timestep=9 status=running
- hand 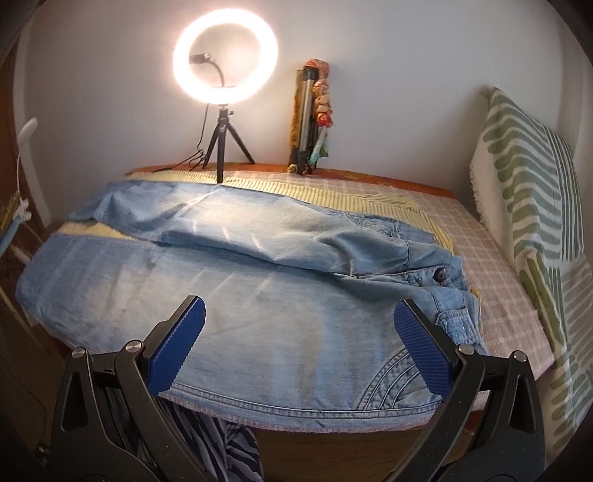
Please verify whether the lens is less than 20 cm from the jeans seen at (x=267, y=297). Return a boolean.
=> false
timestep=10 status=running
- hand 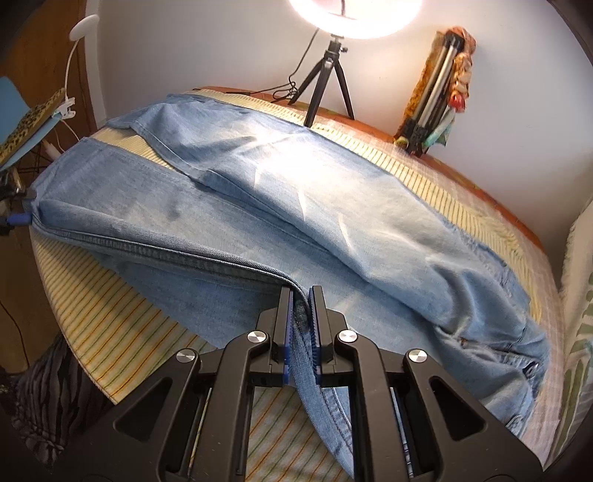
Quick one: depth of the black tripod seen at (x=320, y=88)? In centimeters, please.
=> approximately 38.7 cm
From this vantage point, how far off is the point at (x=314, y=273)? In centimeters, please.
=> approximately 20.9 cm
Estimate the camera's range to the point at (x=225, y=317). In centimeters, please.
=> approximately 14.1 cm
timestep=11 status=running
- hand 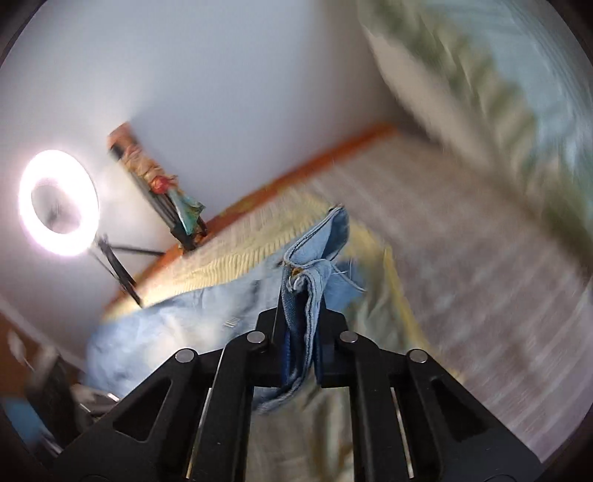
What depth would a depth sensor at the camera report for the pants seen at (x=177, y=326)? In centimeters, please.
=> approximately 33.0 cm
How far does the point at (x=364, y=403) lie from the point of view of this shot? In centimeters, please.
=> approximately 4.8 cm
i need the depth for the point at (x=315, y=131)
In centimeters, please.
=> approximately 48.4 cm
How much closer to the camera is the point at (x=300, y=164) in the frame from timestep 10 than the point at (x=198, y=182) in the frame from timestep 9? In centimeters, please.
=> 23.3 cm
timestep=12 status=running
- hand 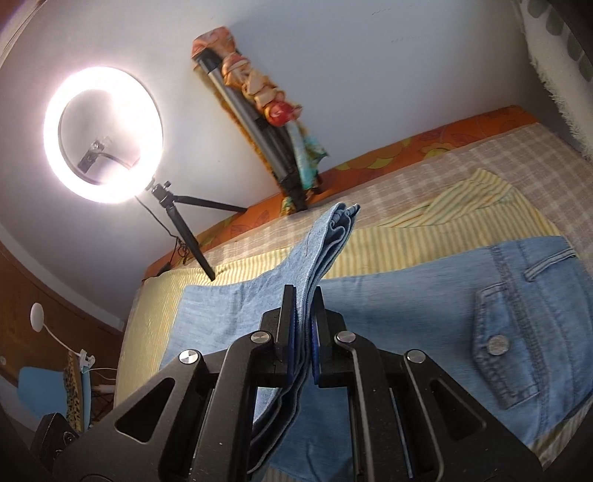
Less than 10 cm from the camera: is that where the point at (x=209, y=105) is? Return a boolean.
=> false
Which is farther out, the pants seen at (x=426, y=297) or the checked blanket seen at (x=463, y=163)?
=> the checked blanket
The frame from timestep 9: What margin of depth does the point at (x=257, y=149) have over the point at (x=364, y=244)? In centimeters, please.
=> approximately 34.7 cm
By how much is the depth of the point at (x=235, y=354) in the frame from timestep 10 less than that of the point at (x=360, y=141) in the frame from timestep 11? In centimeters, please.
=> 42.9 cm
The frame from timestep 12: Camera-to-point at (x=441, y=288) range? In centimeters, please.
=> approximately 18.3 cm
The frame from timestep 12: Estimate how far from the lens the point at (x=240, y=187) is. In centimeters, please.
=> approximately 46.4 cm
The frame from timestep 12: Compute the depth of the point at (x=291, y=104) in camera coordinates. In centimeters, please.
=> approximately 27.1 cm
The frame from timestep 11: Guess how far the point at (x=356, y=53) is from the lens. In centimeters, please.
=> approximately 36.7 cm
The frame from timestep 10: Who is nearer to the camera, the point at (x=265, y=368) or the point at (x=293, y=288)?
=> the point at (x=265, y=368)
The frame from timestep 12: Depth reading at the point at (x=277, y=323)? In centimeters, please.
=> approximately 9.1 cm
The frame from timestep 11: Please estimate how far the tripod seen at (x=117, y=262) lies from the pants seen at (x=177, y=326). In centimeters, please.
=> approximately 32.2 cm
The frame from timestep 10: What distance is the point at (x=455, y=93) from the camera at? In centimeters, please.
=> approximately 29.8 cm
